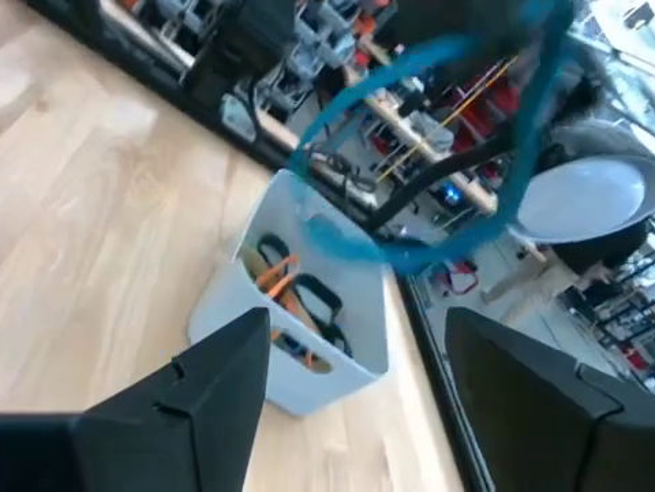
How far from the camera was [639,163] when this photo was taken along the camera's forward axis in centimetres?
33.8

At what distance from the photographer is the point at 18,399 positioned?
21.5 cm

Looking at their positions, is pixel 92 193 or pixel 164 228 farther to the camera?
pixel 164 228

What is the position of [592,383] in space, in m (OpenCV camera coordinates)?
(0.040, 0.021, 0.068)

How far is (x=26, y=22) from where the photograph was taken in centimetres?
42.8

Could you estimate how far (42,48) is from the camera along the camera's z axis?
0.419 metres

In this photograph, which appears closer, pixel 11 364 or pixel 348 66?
pixel 11 364

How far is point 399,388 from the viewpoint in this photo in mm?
474

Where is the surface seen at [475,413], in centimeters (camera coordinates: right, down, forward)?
(3.1, 3.5, 9.2)

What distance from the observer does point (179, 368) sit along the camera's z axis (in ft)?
0.232

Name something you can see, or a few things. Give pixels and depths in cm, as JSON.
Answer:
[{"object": "bin", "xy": [328, 354], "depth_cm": 29.7}]

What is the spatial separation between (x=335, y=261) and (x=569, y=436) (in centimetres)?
41.2

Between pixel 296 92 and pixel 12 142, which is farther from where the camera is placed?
pixel 296 92

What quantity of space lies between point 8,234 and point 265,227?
0.229 meters

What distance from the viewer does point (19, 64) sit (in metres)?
0.378

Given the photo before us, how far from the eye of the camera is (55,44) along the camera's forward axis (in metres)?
0.437

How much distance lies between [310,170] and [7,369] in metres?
0.511

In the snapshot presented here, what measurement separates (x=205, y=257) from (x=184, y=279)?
0.040 m
